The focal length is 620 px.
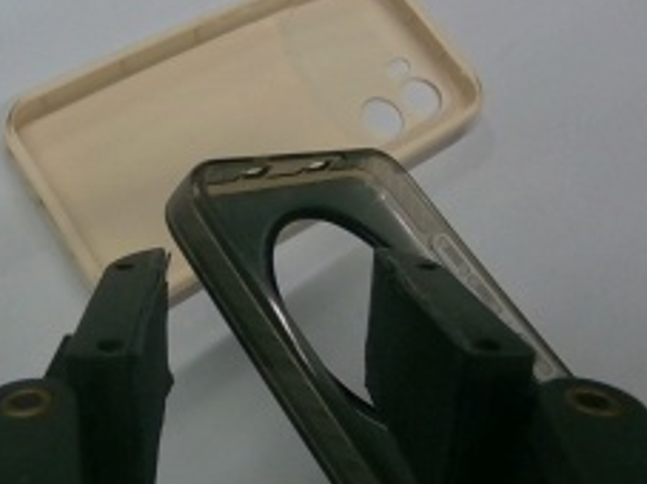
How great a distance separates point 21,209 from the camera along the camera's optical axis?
186 mm

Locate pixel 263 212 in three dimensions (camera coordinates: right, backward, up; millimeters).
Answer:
(-13, -127, 6)

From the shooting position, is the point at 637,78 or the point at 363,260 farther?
the point at 637,78

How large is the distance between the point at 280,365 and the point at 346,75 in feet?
0.539

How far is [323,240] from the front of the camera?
221 millimetres

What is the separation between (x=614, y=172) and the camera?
278 mm

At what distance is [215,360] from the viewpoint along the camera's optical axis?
192mm

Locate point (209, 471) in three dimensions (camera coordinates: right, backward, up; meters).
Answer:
(-0.034, -0.180, -0.069)

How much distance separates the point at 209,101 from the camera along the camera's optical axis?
224 mm

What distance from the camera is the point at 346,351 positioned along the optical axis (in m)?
0.209

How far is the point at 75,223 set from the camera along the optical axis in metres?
0.191

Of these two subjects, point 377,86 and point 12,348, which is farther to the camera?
point 377,86

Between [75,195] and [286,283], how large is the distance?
7.6 cm

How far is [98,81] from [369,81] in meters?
0.105

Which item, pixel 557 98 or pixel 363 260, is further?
pixel 557 98

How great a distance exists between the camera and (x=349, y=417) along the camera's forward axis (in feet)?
0.303

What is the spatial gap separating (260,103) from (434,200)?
0.075 metres

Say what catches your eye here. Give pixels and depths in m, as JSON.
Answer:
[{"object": "beige phone case", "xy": [243, 98], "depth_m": 0.229}, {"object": "dark translucent phone case", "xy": [329, 286], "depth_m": 0.215}]
